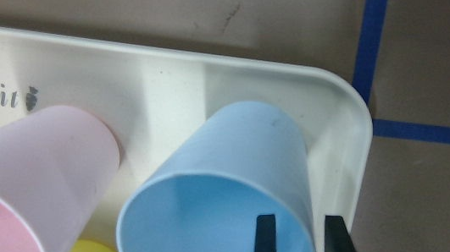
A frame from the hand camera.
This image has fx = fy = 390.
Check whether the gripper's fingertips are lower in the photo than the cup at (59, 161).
yes
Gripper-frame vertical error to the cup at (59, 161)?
2.5 cm up
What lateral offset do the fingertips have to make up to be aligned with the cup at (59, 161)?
11.1 cm to the left
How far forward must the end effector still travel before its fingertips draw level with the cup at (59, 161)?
2.3 cm
